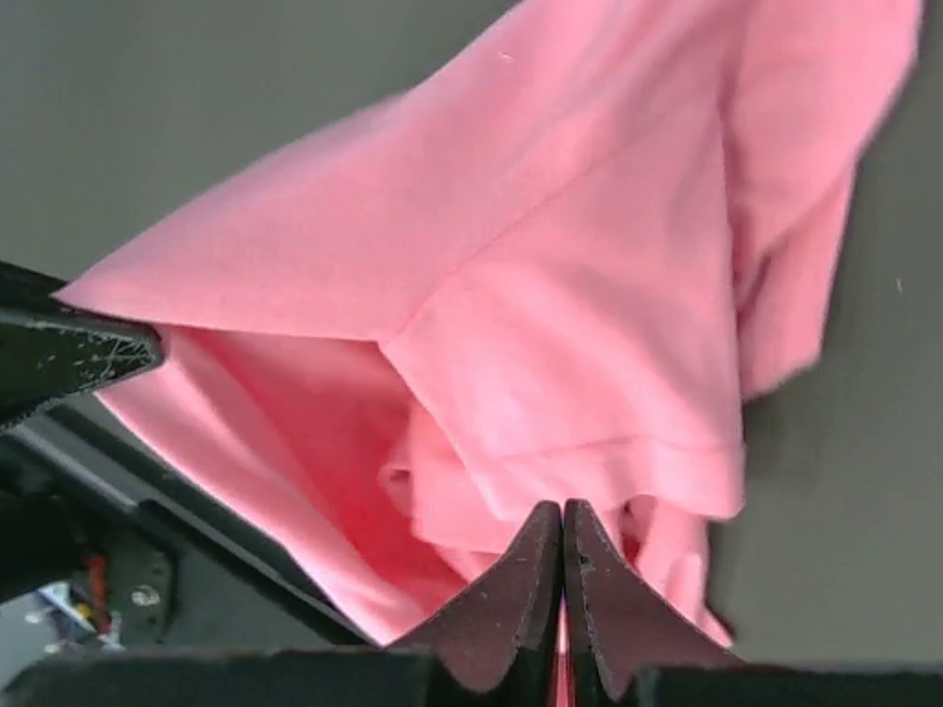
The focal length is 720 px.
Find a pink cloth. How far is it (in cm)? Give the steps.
Location: (509, 290)
Edge pixels: (83, 306), (826, 306)
Apparent size = 826 - 83 = 743 px
Real size: about 22.5 cm
Distance from the camera = focal length * real size / apparent size = 720 * 22.5 / 743 = 21.8 cm
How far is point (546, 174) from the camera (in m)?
0.22
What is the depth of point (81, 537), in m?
0.47
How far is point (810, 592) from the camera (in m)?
0.29
